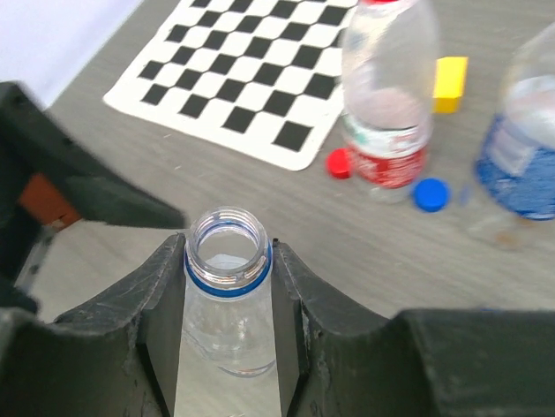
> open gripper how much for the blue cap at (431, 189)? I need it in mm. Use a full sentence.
The width of the blue cap at (431, 189) is 29 millimeters.
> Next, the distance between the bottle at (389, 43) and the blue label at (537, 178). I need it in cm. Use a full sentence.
The real-world distance between the bottle at (389, 43) and the blue label at (537, 178) is approximately 12 centimeters.
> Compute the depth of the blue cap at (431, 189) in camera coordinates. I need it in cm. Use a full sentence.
Relative to the camera, the blue cap at (431, 189) sits at a depth of 34 centimeters.
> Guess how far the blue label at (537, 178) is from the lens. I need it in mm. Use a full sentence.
In camera coordinates, the blue label at (537, 178) has a depth of 223 millimeters.
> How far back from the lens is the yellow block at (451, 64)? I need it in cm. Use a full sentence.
The distance between the lens and the yellow block at (451, 64) is 38 centimeters.
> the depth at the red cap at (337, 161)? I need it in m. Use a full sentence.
The distance from the camera to the red cap at (337, 161) is 0.39 meters.
